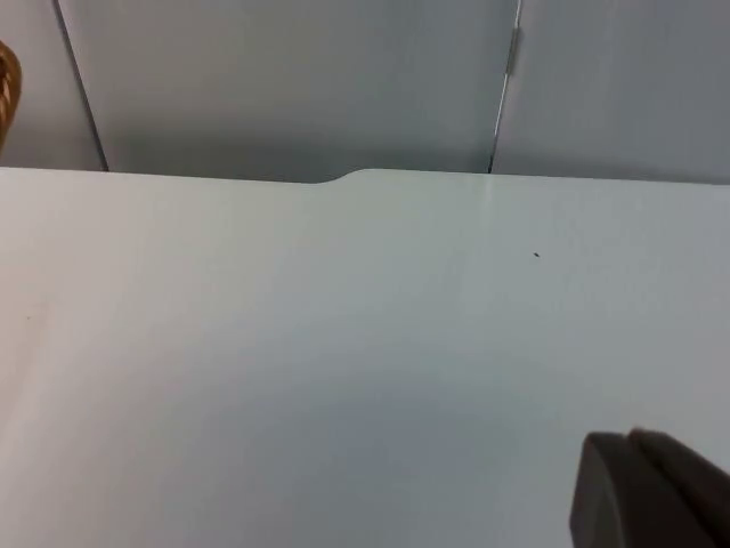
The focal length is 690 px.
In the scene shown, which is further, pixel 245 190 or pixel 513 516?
pixel 245 190

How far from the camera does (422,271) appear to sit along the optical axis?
58.3 centimetres

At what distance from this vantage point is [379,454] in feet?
1.50

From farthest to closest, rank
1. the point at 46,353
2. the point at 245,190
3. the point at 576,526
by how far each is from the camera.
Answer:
1. the point at 245,190
2. the point at 46,353
3. the point at 576,526

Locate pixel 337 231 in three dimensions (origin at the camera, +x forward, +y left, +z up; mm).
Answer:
(620, 24, 56)

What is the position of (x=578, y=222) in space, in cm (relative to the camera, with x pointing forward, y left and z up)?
(63.1, -19.4, 6.5)

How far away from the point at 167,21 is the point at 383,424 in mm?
422

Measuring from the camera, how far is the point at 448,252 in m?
0.60

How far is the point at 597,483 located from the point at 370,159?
0.63 metres

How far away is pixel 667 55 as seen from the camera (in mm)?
613

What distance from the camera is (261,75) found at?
66.7 cm

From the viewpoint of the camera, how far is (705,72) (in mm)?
620

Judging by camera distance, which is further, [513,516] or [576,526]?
[513,516]

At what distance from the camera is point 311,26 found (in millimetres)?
629

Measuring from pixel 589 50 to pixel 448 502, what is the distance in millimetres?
416

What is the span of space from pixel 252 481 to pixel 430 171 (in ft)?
1.22

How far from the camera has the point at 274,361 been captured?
0.51m
